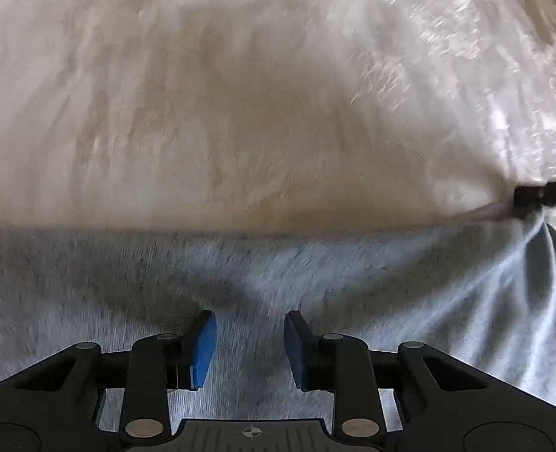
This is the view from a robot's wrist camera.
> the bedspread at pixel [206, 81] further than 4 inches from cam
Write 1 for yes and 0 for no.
1
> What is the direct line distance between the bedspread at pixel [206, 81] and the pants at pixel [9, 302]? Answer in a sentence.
The distance separating the bedspread at pixel [206, 81] and the pants at pixel [9, 302] is roughly 6.1 inches.
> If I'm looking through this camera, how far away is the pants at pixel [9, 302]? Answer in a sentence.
From where the picture was taken, the pants at pixel [9, 302] are about 5.0 inches away.
